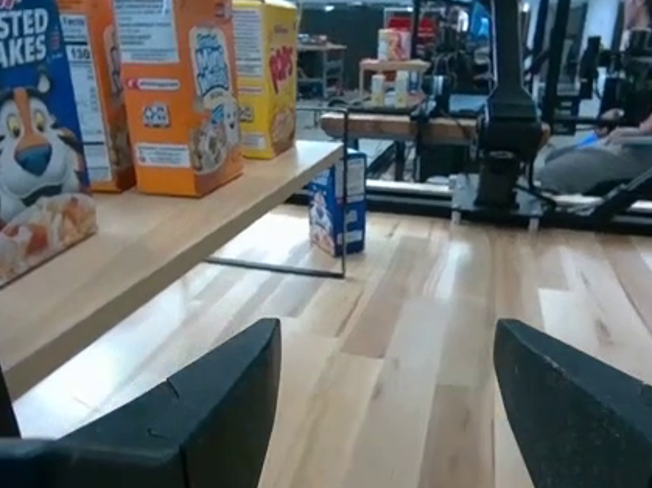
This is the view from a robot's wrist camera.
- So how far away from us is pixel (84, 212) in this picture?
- 0.251 m
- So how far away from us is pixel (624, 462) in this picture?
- 0.063 m
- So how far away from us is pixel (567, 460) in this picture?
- 0.076 m
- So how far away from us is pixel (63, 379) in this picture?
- 0.391 m
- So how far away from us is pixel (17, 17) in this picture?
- 0.206 m
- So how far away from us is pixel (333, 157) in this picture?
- 0.467 m
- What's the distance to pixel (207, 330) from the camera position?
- 0.457 m
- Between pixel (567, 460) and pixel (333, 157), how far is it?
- 0.408 m
